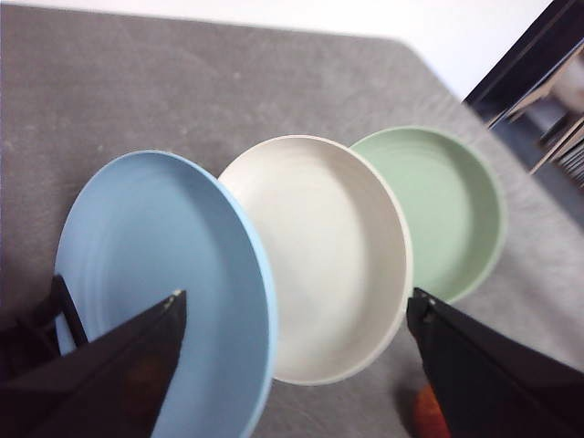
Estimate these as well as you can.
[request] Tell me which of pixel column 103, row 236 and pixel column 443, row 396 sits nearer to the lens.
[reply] The nearer one is pixel column 443, row 396.
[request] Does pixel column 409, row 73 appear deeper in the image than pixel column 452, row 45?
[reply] no
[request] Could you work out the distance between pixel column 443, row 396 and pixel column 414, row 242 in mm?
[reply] That's roughly 349 mm.
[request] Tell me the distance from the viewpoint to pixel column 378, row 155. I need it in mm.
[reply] Depth: 464 mm.
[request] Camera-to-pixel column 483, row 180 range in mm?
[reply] Depth: 419 mm.
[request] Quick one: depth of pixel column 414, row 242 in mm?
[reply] About 449 mm from the camera.
